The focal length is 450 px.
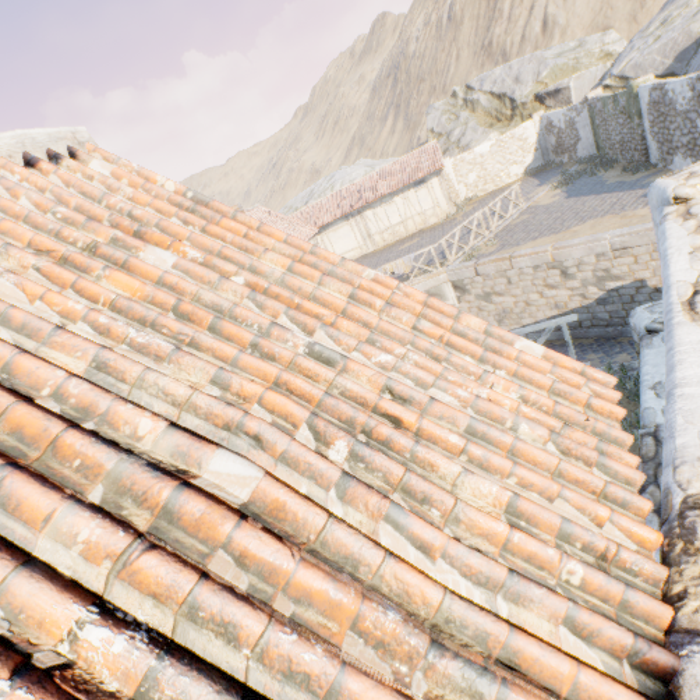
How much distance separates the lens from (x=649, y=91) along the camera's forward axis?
17.5 metres

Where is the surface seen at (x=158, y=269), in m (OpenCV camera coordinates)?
(-1.03, -0.42, 2.36)

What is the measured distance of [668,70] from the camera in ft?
71.8

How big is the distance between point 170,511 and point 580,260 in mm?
15940

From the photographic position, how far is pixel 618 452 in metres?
2.41

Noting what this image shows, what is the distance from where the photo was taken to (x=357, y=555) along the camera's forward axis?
4.76 ft

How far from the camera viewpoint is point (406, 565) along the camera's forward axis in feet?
4.79

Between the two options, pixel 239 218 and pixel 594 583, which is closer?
pixel 594 583

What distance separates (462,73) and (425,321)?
221 ft

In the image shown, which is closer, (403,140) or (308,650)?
(308,650)

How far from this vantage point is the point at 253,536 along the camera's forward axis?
134 cm

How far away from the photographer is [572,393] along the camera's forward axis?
2710mm

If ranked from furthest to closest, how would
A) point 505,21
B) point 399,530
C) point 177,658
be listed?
point 505,21
point 399,530
point 177,658

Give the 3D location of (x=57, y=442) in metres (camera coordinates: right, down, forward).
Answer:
(-0.96, 0.30, 1.39)

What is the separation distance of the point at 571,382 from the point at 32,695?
2898mm

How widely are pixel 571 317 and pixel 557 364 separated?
5550 mm

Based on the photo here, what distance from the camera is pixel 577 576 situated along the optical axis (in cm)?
164

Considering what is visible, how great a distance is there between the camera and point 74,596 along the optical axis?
108 cm

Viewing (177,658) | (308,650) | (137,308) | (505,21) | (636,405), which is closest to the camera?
(177,658)

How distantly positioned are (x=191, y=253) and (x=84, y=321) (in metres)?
0.90

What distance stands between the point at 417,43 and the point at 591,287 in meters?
71.8

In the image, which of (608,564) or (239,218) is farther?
(239,218)

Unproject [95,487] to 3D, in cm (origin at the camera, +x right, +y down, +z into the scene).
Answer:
(-81, 44, 135)
